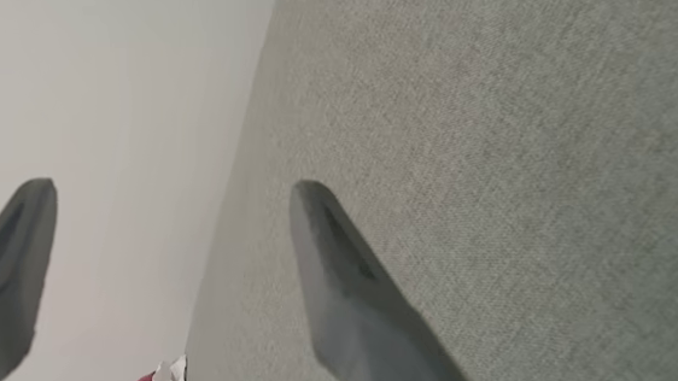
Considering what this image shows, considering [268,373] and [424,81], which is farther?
[268,373]

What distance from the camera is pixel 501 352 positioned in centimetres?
18.9

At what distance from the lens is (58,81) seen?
592mm

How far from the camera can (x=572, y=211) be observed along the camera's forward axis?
168 millimetres

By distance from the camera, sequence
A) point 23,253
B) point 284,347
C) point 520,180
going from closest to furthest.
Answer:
point 23,253 < point 520,180 < point 284,347

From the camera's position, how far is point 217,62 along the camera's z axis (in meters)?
0.64

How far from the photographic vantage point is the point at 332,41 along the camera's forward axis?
280 millimetres

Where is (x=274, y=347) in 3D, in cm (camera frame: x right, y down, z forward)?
(-3.5, 8.2, 33.7)

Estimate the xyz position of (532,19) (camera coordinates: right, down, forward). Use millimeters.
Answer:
(51, -46, 175)

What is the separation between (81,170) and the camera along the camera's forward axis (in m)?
0.67

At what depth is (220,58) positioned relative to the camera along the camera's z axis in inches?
25.11

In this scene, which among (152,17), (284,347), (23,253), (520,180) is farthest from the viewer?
(152,17)

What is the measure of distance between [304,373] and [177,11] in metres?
0.42

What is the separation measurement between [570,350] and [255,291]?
22.8 centimetres

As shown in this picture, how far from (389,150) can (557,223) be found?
7.6 cm

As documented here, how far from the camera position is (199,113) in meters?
0.68

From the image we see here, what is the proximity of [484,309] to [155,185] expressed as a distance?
58.7 centimetres

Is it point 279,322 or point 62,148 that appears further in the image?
point 62,148

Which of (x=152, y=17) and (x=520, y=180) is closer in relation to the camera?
(x=520, y=180)

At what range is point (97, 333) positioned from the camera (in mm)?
854

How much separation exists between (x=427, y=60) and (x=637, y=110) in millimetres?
77

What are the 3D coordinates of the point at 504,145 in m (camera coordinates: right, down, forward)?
(0.044, -0.013, 0.186)

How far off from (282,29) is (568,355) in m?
0.25
